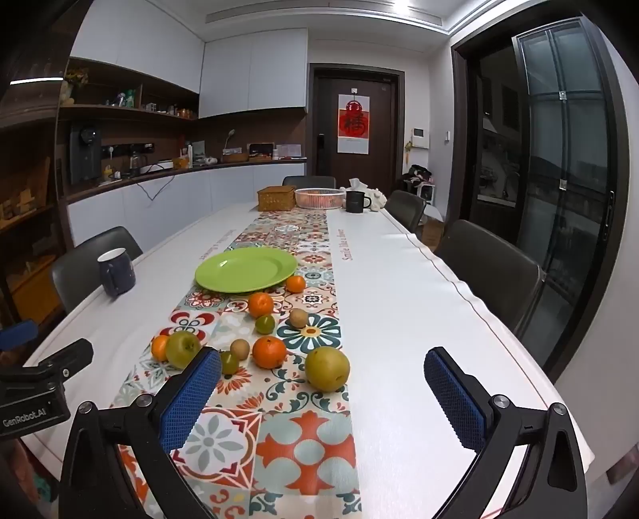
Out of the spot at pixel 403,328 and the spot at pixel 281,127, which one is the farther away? the spot at pixel 281,127
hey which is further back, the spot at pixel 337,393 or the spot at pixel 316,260 the spot at pixel 316,260
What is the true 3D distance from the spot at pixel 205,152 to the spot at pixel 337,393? 265.5cm
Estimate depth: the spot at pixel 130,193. 99.2cm
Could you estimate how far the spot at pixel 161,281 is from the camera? 47.5cm
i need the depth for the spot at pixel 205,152 212.9cm
